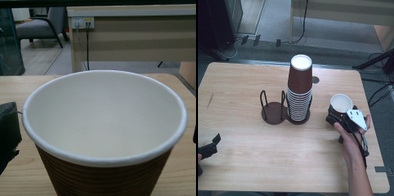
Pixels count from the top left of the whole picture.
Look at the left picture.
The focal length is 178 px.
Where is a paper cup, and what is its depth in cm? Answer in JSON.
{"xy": [103, 122], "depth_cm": 14.4}
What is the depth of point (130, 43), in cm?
141.6
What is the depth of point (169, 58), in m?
1.460
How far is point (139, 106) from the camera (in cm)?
12.9
